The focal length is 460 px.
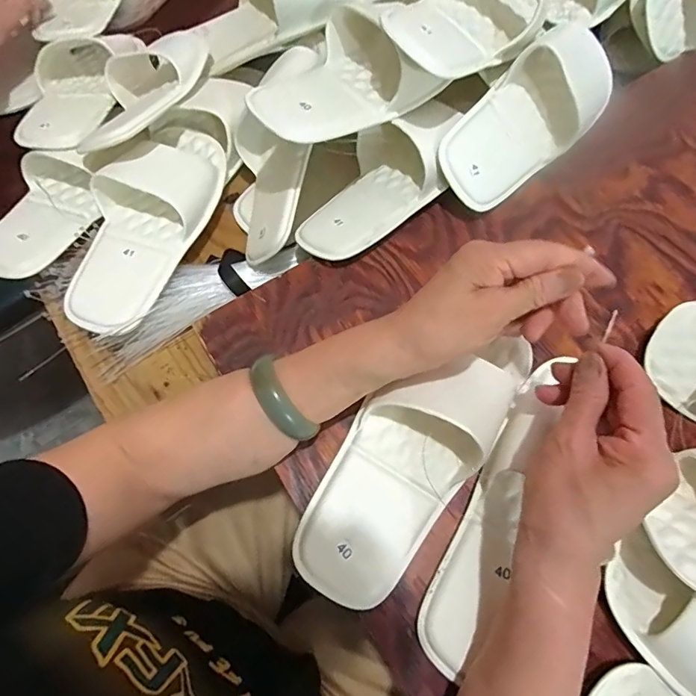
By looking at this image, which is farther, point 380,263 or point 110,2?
point 110,2

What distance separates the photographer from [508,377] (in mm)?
342

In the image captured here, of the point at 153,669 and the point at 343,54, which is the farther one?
the point at 343,54

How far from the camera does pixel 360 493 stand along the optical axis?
32.8 centimetres

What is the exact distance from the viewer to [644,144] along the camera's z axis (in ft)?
1.516

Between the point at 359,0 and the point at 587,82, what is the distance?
0.758 ft

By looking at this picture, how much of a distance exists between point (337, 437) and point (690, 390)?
0.277 metres

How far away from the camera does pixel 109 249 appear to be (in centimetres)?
43.6

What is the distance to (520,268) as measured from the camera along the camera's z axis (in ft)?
0.895

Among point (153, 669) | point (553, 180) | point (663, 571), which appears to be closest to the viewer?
point (153, 669)

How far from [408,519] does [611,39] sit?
2.053 ft

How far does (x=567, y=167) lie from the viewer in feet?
1.456

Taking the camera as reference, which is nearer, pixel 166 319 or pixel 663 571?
pixel 663 571

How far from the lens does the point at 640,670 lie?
0.288 m

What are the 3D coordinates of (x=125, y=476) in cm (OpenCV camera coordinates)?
(-14.5, 8.4, 30.2)

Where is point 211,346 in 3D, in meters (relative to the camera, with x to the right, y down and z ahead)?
(-0.113, -0.002, 0.384)

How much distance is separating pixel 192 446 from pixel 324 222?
0.229m

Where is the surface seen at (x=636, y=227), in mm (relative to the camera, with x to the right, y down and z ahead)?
(266, -111, 428)

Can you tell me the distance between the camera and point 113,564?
46.5 centimetres

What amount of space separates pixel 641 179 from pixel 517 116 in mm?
136

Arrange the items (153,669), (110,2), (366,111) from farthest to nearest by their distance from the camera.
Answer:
(110,2)
(366,111)
(153,669)

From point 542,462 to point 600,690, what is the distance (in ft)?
0.516

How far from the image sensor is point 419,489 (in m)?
0.332
